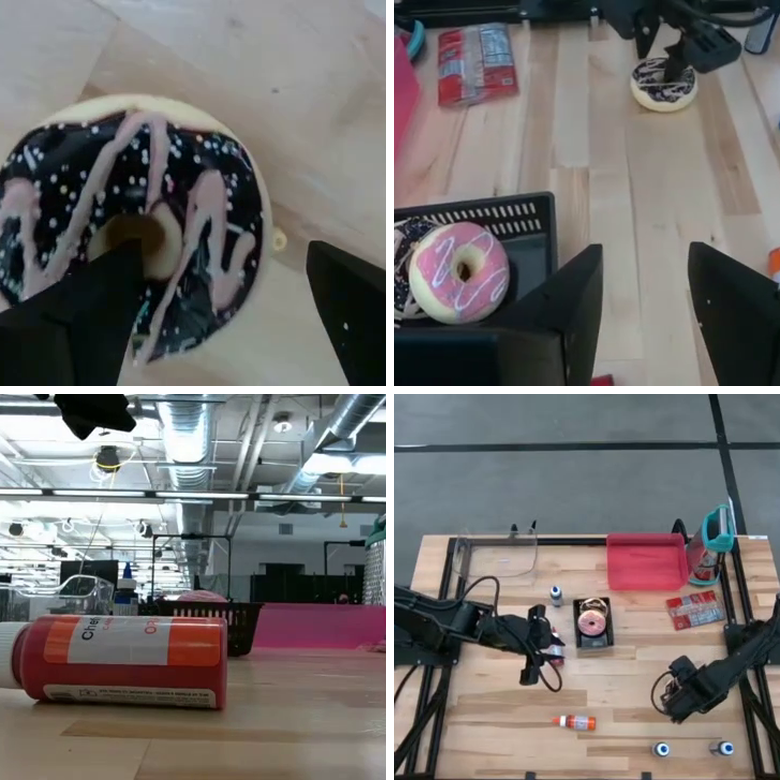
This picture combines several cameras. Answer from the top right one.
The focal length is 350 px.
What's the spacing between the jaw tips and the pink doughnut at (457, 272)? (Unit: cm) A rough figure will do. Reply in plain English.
Distance from the claw tips to the pink doughnut at (457, 272) is estimated at 22 cm.
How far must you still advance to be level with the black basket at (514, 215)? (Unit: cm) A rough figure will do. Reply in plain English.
Counting only the direction the gripper points, the black basket at (514, 215) is ahead of the jaw tips by 20 cm.
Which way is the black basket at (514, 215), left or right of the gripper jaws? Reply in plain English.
With respect to the fingers, the black basket at (514, 215) is located on the left.
